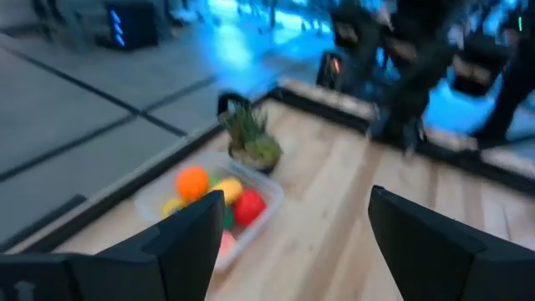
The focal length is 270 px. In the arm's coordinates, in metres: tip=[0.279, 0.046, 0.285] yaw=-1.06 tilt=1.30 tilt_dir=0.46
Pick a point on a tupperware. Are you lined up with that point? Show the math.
Tupperware: at (149, 199)
Spot straight below the gripper: below the picture
Gap right in the picture ≈ -0.152 m
Gap up in the picture ≈ 0.208 m
Picture right, in the arm's axes = (cos(yaw), sin(yaw)) = (cos(-1.06), sin(-1.06)) = (0.489, -0.872)
Picture up, in the arm's axes = (-sin(yaw), cos(yaw)) = (0.872, 0.489)
Move = gap right * picture right + gap up * picture up = -0.152 * (0.489, -0.872) + 0.208 * (0.872, 0.489) = (0.107, 0.234) m
Goal = tip + move = (0.279, 0.046) + (0.107, 0.234) = (0.386, 0.280) m
Distance to move = sqrt(0.107^2 + 0.234^2) = 0.257 m
Lined up (within 0.02 m)? 0.257 >= 0.02, so no
